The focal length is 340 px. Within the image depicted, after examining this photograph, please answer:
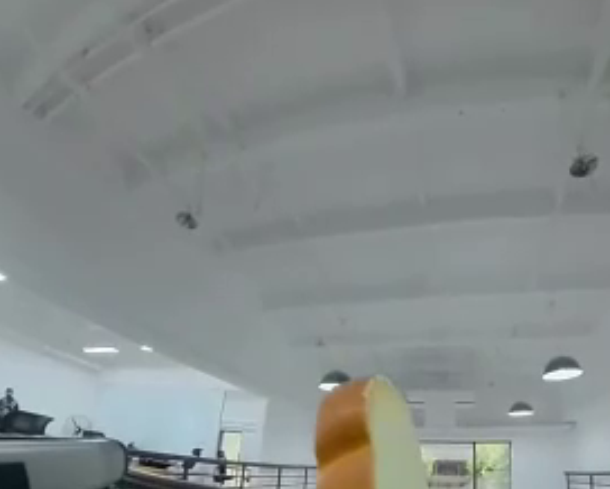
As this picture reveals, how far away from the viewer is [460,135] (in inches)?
110.36

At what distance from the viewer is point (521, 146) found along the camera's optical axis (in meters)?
2.71

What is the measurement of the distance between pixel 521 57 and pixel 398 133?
3.764 ft

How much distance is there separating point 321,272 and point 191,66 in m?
2.99

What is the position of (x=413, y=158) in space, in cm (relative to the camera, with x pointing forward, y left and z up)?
(311.4, -97.9, 82.8)

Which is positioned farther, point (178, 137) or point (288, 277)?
point (288, 277)

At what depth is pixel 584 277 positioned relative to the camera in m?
3.74

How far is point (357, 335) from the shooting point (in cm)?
583.6

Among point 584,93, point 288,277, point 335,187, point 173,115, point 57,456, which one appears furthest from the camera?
point 288,277

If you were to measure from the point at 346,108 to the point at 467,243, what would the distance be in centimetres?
216.4

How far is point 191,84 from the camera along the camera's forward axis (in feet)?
8.88

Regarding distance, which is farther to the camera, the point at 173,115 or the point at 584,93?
the point at 173,115

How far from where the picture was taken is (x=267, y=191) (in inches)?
147.54

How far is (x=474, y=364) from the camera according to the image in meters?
5.86

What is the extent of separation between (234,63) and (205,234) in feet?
7.60

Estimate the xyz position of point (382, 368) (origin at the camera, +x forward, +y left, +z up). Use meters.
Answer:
(6.660, -1.619, -2.589)

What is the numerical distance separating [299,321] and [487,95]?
4.47m

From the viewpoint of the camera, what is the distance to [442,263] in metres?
4.18

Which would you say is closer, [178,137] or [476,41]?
[476,41]

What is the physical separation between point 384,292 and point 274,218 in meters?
1.96

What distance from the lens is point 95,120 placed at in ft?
9.50

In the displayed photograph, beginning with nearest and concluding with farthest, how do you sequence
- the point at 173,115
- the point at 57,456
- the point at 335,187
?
the point at 57,456 → the point at 173,115 → the point at 335,187

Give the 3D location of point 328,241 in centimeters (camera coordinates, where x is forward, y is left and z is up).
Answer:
(421.3, -28.4, 4.7)
